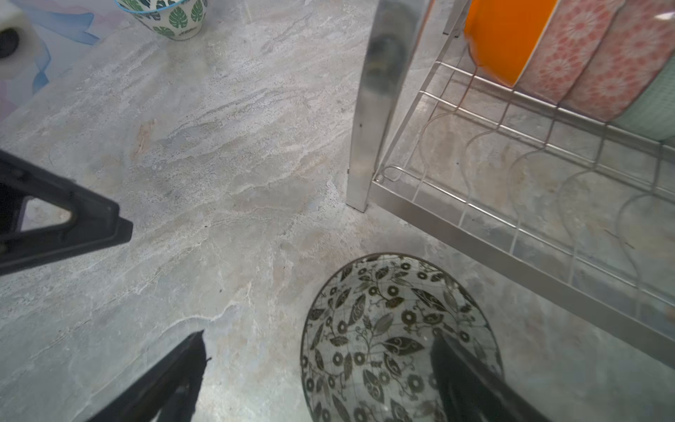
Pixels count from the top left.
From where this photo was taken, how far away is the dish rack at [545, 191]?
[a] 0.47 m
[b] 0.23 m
[b] 0.23 m
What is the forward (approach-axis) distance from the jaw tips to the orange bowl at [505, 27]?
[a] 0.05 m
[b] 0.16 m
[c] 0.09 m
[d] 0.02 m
[b] 0.16 m
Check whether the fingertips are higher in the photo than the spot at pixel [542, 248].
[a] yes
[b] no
[b] no
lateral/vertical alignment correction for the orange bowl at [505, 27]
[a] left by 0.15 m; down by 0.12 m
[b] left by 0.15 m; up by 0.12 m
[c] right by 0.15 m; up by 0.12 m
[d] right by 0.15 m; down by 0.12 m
[c] right by 0.15 m; up by 0.12 m
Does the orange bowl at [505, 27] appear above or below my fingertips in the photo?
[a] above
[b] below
[a] above
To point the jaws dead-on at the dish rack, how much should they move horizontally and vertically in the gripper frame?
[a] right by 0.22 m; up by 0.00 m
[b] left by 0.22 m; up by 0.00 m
[a] right by 0.22 m; up by 0.00 m
